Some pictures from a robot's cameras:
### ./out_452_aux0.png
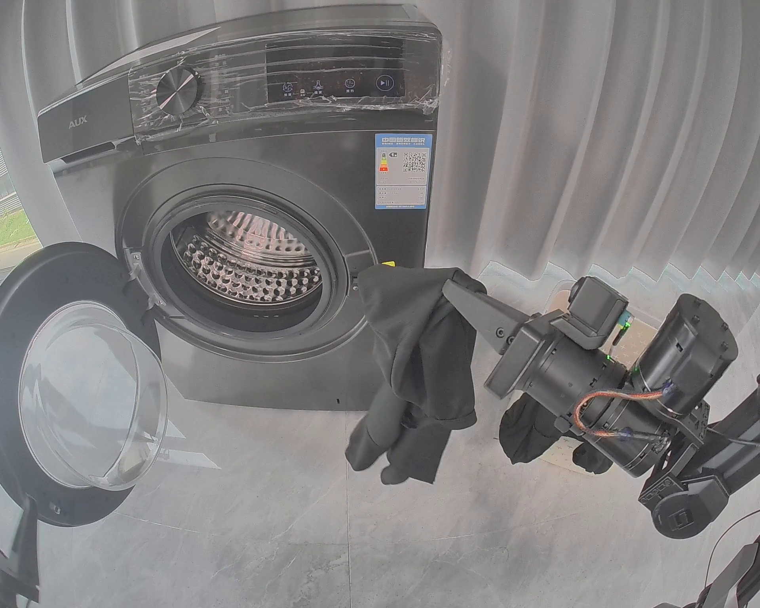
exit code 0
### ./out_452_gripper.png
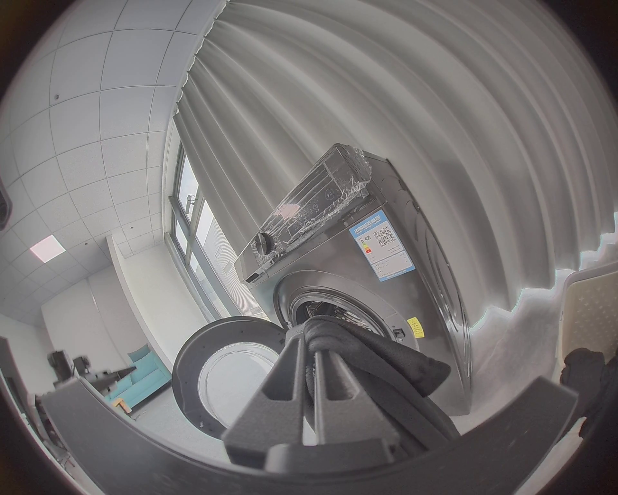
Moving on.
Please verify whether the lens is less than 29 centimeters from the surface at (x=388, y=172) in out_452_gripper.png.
No.
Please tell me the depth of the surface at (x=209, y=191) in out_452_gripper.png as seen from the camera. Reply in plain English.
The surface at (x=209, y=191) in out_452_gripper.png is at a depth of 123.3 centimeters.
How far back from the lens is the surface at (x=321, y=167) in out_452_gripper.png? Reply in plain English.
From where the picture was taken, the surface at (x=321, y=167) in out_452_gripper.png is about 26.7 centimeters away.
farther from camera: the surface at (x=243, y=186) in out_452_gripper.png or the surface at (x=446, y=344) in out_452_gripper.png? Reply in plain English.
Seen from the camera, of the surface at (x=243, y=186) in out_452_gripper.png and the surface at (x=446, y=344) in out_452_gripper.png the further one is the surface at (x=243, y=186) in out_452_gripper.png.
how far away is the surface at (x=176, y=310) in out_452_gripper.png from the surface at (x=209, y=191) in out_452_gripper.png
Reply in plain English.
Straight-line distance, the surface at (x=209, y=191) in out_452_gripper.png to the surface at (x=176, y=310) in out_452_gripper.png: 317.8 centimeters.
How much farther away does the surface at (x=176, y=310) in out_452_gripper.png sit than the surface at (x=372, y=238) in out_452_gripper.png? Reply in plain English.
The additional distance from the camera to the surface at (x=176, y=310) in out_452_gripper.png, beyond the surface at (x=372, y=238) in out_452_gripper.png, is 260.5 centimeters.
